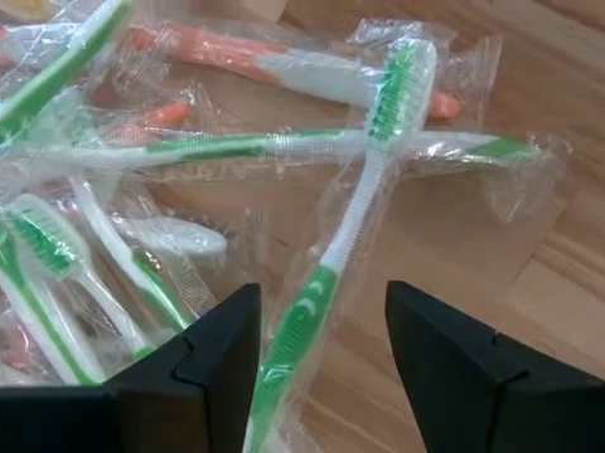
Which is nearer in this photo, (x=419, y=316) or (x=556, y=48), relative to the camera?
(x=419, y=316)

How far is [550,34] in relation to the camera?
5.08 inches

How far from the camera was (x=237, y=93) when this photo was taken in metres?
0.14

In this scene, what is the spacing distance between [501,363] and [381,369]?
0.08 meters

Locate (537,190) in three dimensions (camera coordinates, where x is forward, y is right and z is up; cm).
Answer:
(13.1, 7.4, 1.1)

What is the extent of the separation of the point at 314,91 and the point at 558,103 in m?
0.08

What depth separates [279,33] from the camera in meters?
0.14

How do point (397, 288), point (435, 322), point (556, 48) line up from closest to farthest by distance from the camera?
point (435, 322) → point (397, 288) → point (556, 48)

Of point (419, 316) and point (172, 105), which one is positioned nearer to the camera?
point (419, 316)

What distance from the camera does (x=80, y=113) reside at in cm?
13.7

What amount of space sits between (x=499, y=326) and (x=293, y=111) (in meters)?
0.10

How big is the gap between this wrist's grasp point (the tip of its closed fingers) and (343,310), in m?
0.04

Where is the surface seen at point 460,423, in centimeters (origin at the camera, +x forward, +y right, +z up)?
(7.0, 2.7, -3.4)

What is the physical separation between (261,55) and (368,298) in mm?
92

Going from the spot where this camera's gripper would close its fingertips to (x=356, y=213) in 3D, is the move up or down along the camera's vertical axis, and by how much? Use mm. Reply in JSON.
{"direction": "up", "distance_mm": 23}

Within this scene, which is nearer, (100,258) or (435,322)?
(435,322)

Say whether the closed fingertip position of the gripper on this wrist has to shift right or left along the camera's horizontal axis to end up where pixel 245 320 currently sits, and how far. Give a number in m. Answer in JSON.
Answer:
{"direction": "left", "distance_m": 0.019}

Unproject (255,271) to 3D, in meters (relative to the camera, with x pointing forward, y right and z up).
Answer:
(0.141, -0.016, -0.015)

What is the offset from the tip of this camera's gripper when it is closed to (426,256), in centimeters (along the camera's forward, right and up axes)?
(2.9, 3.4, 0.9)

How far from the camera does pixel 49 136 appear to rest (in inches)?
5.29

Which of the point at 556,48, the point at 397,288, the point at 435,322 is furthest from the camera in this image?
the point at 556,48

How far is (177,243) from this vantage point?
0.458 feet

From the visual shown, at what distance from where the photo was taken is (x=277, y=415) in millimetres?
137

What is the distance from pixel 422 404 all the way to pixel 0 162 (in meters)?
0.14

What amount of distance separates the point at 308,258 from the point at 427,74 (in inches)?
2.71

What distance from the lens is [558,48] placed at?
12.9 cm

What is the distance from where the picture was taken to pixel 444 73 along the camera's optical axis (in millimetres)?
133
